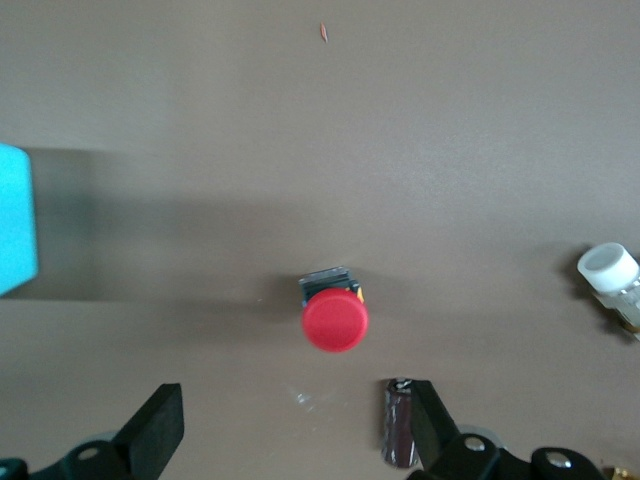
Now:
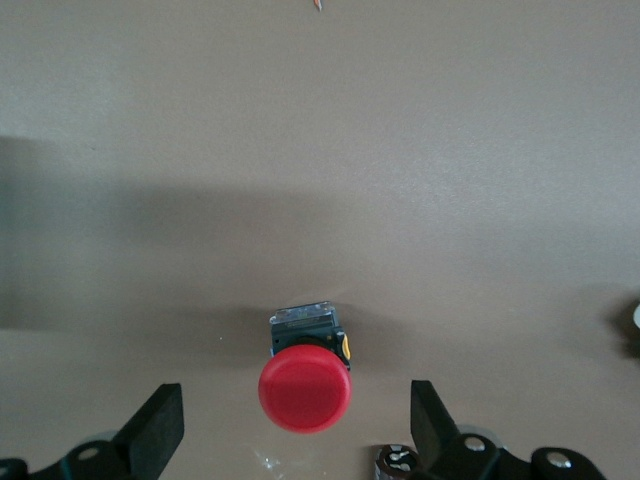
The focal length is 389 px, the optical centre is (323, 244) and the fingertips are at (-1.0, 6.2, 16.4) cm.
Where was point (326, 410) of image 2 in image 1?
[350, 333]
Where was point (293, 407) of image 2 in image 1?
[326, 332]
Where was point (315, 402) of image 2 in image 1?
[342, 327]
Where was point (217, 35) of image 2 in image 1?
[248, 64]
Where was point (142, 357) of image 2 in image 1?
[198, 318]
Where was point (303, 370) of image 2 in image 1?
[331, 306]
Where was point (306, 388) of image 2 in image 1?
[335, 318]
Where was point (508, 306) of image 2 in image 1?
[482, 263]
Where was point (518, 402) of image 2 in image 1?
[494, 339]
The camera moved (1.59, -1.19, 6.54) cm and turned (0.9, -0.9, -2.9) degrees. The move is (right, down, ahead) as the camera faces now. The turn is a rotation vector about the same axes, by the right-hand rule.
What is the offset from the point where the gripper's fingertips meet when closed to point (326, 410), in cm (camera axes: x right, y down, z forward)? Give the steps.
Match in image 1: (350, 333)
Lens distortion: small
Corrected for the turn = (350, 333) rotated by (-0.9, 0.9, 2.9) degrees = (352, 341)
Disparity in y = 341 − 410 = -69 px
Pixels from centre = 341 − 244 = 97 px
Depth = (focal length × move down − pixels from centre × move ahead) ÷ disparity = (389 × (-1.19) − 97 × 6.54) ÷ (-69) = (-462.91 − 634.38) ÷ (-69) = -1097.29 ÷ (-69) = 15.9 cm
Right of the camera = (x − centre x) × depth ÷ focal length = (326 − 323) × 15.9 ÷ 389 = 0.1 cm
Down from the camera = (y − centre y) × depth ÷ focal length = (410 − 244) × 15.9 ÷ 389 = 6.8 cm
Offset = (right, down, depth) − fingertips = (0.1, 6.8, 15.9) − (-1.0, 6.2, 16.4) = (1.1, 0.6, -0.5) cm
If I closed now, would that point be between the fingertips? yes
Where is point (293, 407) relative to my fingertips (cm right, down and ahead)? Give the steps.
Match in image 1: (326, 332)
Lens distortion: small
Corrected for the turn = (326, 332) rotated by (-0.9, 0.9, 2.9) degrees = (328, 339)
Disparity in y = 339 − 407 = -68 px
Pixels from centre = 339 − 244 = 95 px
Depth = (focal length × move down − pixels from centre × move ahead) ÷ disparity = (389 × (-1.19) − 95 × 6.54) ÷ (-68) = (-462.91 − 621.3) ÷ (-68) = -1084.21 ÷ (-68) = 15.9 cm
Right of the camera = (x − centre x) × depth ÷ focal length = (293 − 323) × 15.9 ÷ 389 = -1.2 cm
Down from the camera = (y − centre y) × depth ÷ focal length = (407 − 244) × 15.9 ÷ 389 = 6.7 cm
Offset = (right, down, depth) − fingertips = (-1.2, 6.7, 15.9) − (-1.0, 6.2, 16.4) = (-0.2, 0.5, -0.5) cm
If I closed now, would that point be between the fingertips? yes
